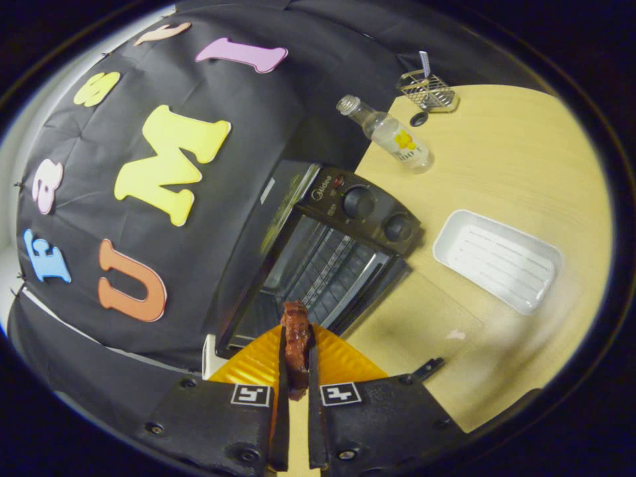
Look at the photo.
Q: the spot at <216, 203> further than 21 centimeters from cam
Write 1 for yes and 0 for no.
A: 1
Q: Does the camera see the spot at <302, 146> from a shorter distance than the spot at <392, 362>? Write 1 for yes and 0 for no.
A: 0
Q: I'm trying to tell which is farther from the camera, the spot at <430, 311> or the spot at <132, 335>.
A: spot at <132, 335>
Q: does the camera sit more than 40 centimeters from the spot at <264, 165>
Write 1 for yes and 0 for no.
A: 1
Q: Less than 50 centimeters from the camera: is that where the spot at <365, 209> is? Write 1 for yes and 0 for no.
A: 1
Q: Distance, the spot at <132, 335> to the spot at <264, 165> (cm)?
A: 84.6
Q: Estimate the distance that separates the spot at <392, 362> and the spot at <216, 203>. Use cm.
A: 55.7
